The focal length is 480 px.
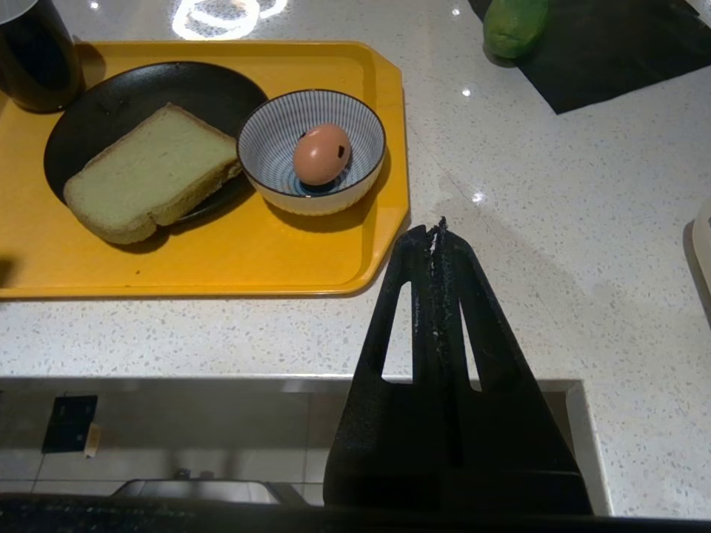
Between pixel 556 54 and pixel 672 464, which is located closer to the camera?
pixel 672 464

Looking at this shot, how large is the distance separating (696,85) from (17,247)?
660 mm

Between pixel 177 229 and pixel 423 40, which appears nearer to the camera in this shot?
pixel 177 229

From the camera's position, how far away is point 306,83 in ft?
1.591

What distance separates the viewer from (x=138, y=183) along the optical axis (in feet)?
1.293

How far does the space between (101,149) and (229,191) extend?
0.134 metres

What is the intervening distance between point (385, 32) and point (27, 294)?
423 mm

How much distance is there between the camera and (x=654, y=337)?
335 millimetres

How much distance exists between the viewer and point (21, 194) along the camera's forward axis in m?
0.436

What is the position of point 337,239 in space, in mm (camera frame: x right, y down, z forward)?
(-14, -22, 393)

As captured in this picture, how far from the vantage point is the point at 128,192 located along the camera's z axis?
38.9 cm

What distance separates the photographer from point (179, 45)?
510 millimetres

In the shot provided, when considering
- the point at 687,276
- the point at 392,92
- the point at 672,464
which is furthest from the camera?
the point at 392,92

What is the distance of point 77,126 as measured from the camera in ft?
1.486

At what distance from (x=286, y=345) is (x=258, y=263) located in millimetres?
74

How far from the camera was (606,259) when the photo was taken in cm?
36.9

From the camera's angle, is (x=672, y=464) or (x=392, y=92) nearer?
(x=672, y=464)

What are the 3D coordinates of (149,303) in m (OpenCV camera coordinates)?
(-0.155, 0.028, 0.373)

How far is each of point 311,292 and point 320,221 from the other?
70 millimetres

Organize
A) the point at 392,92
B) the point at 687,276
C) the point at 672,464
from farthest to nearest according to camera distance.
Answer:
the point at 392,92 → the point at 687,276 → the point at 672,464

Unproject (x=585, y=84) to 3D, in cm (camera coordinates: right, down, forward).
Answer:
(24.0, -19.0, 48.5)

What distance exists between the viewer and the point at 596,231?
38.3 cm

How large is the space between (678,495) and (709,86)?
418 mm
